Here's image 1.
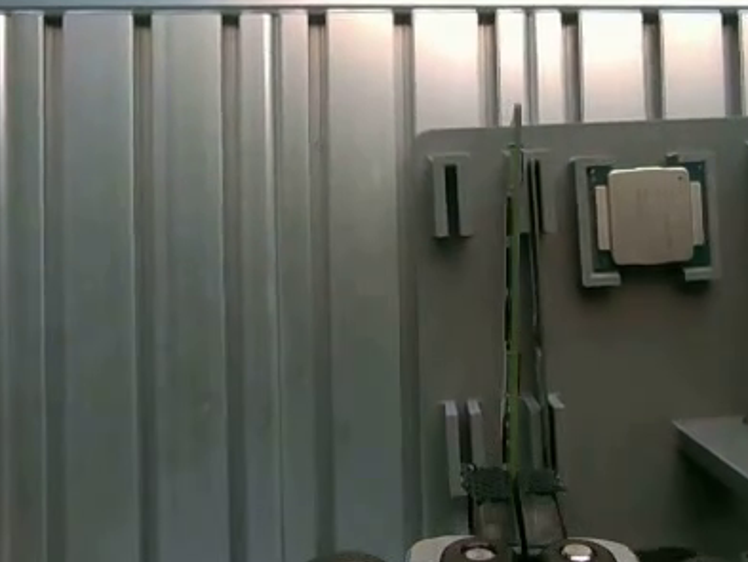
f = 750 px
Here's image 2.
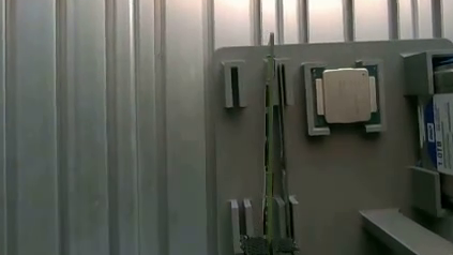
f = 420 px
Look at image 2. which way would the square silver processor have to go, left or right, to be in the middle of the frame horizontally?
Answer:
Left
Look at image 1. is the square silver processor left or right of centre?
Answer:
Right
